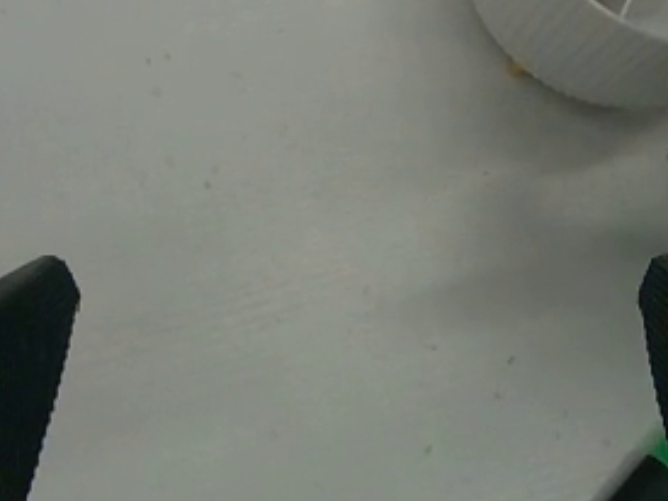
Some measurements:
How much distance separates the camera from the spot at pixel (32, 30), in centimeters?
Approximately 39.7 cm.
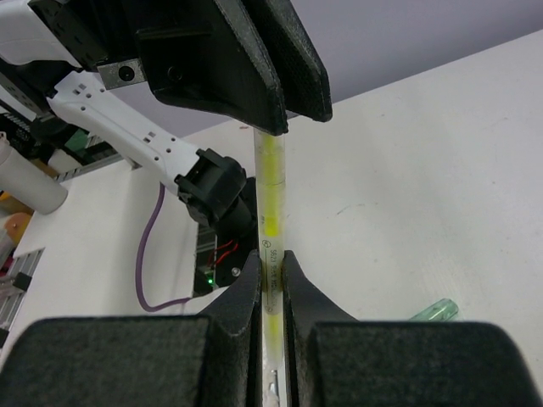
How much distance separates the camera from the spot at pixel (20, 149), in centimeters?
Approximately 246.9 cm.
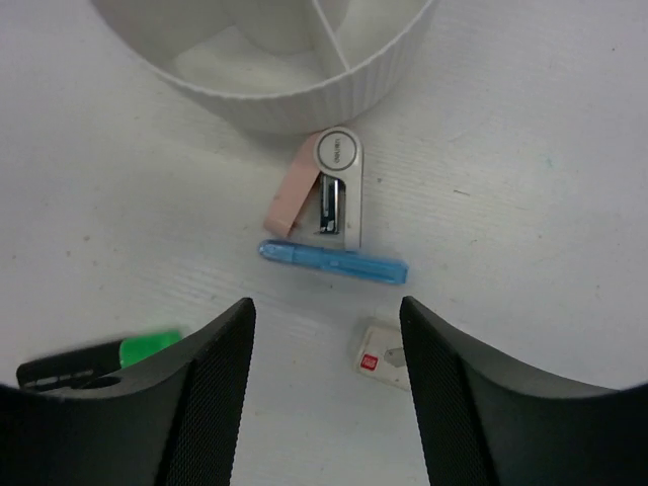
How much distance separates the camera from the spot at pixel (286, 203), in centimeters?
Approximately 21.7 cm.
